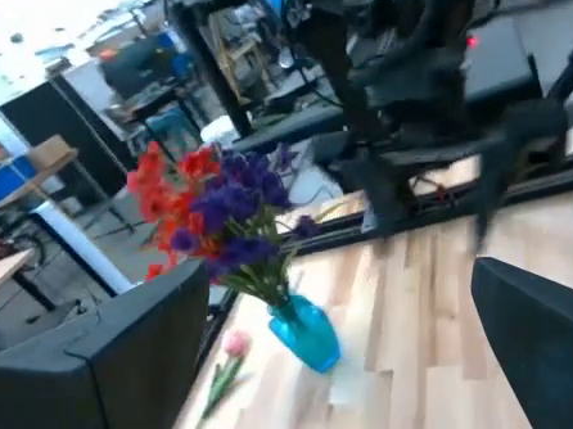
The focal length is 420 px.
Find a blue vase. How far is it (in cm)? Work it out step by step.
Position in the image: (299, 325)
Opposite edges: (289, 348), (324, 313)
Apparent size = sqrt((324 - 289)^2 + (348 - 313)^2) = 49 px
Physical size: about 6.7 cm
Distance = focal length * physical size / apparent size = 420 * 6.7 / 49 = 57.4 cm
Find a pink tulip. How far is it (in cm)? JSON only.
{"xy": [238, 339], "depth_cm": 71.6}
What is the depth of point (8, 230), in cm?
299.8
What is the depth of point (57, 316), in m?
3.23
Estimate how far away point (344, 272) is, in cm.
74.9
